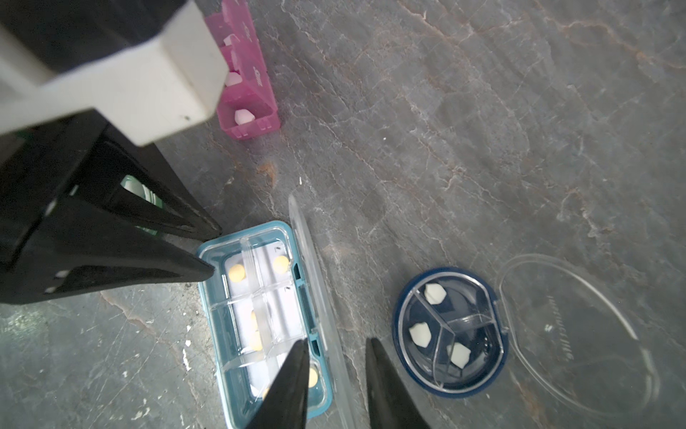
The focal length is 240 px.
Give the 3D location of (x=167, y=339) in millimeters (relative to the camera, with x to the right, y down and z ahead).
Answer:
(-118, 82, 167)

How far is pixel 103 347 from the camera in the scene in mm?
166

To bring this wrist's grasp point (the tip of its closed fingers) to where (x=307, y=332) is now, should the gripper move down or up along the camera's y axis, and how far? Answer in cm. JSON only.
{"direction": "down", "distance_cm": 2.0}

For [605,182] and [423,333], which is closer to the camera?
[423,333]

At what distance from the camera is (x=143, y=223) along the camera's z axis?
0.481ft

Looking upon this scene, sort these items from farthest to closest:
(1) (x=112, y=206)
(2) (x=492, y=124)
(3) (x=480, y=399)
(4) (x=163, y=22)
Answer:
(2) (x=492, y=124) → (3) (x=480, y=399) → (1) (x=112, y=206) → (4) (x=163, y=22)

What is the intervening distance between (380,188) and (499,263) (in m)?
0.101

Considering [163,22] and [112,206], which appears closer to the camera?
[163,22]

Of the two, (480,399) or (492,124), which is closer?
(480,399)

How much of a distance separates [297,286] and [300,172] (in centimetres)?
7.8

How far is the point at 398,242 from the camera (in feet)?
0.580

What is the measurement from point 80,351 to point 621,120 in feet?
1.422

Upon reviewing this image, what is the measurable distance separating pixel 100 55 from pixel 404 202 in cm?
16.6

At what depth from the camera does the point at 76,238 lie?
0.086 metres

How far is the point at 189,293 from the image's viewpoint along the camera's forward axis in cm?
17.1

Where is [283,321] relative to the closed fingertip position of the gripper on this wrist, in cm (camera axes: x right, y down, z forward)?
(-3.7, 1.8, 6.9)

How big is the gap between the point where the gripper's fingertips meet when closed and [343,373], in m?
0.087

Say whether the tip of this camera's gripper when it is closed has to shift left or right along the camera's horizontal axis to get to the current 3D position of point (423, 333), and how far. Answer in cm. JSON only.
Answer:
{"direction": "right", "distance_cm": 5.8}

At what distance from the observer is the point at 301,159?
18.4cm

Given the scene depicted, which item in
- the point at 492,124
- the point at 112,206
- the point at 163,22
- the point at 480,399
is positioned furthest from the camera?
the point at 492,124

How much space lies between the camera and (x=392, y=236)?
0.177 metres

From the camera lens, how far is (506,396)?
164 millimetres

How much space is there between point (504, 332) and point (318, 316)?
12.0 centimetres

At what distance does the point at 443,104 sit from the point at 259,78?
0.139m

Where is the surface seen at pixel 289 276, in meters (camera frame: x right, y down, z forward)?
(-0.032, 0.040, 0.166)

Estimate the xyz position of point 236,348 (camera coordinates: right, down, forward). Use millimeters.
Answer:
(-67, 84, 160)

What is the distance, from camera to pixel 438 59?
0.195 meters
